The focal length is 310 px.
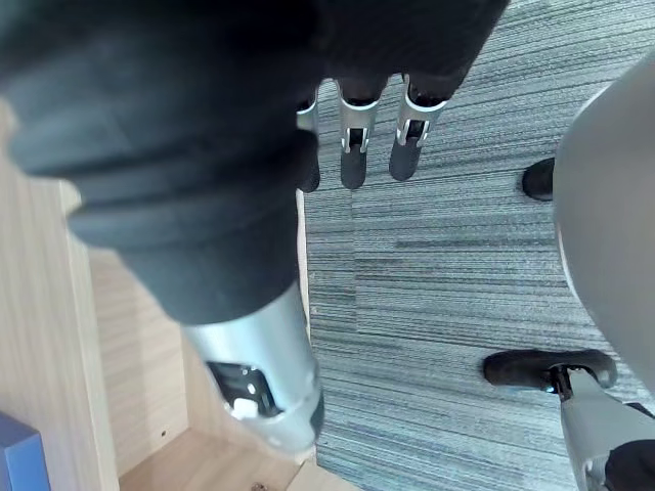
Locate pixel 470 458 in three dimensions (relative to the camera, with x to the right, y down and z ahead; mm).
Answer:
(297, 390, 599)

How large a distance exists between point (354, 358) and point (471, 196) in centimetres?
40.3

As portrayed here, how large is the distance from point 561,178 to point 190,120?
19.4cm

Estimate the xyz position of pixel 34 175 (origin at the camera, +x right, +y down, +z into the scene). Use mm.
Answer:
(-41, -12, 45)

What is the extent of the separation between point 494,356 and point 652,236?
51.3cm

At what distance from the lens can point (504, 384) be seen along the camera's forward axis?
54.3 cm

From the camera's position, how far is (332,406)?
0.72 meters

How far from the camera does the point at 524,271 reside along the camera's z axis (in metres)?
0.52

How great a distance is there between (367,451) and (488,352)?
0.35m

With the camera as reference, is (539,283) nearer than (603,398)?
No

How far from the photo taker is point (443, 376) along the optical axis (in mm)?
604

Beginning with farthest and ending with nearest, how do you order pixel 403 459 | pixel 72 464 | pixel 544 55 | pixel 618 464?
pixel 403 459
pixel 544 55
pixel 72 464
pixel 618 464

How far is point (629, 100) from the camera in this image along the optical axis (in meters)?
0.13

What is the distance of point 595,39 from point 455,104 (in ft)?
0.66

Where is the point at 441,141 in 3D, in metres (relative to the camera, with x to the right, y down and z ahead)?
(0.222, -0.205, 0.554)

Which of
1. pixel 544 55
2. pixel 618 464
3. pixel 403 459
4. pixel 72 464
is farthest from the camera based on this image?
pixel 403 459

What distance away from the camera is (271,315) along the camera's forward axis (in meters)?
0.05

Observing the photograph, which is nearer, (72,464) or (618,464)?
(618,464)

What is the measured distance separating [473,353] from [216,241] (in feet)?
2.10

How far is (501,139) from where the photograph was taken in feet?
1.68

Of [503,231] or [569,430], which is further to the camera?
[503,231]

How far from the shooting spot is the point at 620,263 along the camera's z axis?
13.6 cm

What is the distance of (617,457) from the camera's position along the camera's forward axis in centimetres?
25.8
